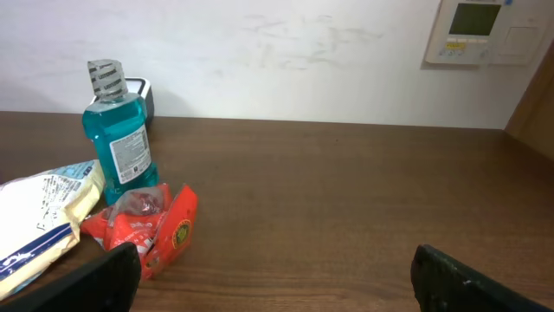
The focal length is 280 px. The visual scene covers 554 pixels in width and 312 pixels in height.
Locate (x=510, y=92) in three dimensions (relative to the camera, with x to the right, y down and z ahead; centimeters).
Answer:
(51.1, -13.6, 60.3)

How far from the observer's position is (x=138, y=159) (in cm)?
34.0

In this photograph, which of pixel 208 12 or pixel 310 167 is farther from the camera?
pixel 208 12

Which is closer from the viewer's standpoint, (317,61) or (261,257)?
(261,257)

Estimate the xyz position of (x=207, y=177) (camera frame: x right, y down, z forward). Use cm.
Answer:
(-10.1, 3.4, 42.4)

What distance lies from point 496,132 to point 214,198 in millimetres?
647

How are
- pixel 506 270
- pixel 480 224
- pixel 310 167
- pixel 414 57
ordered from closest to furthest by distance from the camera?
pixel 506 270
pixel 480 224
pixel 310 167
pixel 414 57

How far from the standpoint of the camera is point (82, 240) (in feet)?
1.010

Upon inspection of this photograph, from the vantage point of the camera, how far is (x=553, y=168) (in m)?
0.501

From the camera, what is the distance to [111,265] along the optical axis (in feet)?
0.259

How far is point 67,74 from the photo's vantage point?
57.0 centimetres

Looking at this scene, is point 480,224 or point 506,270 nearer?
point 506,270

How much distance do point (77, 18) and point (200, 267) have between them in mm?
526

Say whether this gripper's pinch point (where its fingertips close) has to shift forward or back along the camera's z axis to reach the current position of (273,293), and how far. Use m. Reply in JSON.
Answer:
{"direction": "forward", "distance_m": 0.169}

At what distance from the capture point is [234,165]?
0.456 m

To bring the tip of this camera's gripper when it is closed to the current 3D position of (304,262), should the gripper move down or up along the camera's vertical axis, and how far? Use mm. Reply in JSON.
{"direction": "down", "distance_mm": 79}

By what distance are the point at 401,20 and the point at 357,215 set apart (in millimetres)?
394

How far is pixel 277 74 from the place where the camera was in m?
0.576

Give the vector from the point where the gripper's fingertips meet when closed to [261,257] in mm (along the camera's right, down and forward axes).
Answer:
(-13, 75, 204)

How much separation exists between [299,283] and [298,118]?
1.344ft

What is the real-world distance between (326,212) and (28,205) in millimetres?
325

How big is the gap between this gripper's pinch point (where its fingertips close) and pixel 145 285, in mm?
228

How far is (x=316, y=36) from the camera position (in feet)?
1.774

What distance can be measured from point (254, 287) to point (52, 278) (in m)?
0.194

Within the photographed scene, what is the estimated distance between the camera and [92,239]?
30.9cm

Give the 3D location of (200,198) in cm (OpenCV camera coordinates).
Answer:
(-10.0, 5.9, 38.0)

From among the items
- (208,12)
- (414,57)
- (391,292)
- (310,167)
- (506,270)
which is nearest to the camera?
(391,292)
